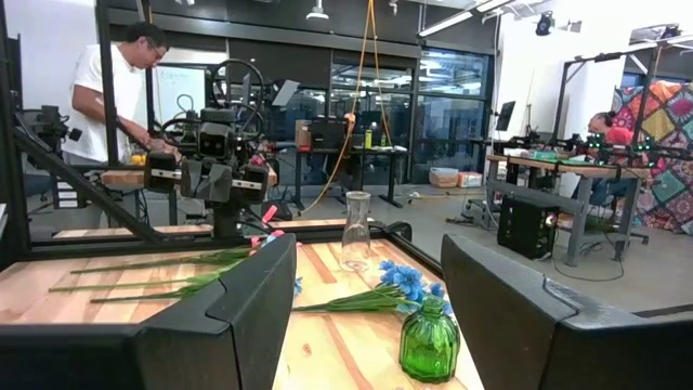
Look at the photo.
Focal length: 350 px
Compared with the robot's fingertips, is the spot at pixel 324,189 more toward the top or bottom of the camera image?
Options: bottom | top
top
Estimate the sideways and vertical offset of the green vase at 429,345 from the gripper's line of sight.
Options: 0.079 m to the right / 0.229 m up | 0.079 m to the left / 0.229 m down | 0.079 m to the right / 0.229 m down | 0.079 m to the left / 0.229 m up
0.079 m to the right / 0.229 m down
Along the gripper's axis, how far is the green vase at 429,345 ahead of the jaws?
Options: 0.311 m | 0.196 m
0.196 m
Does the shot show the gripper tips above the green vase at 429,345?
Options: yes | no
yes
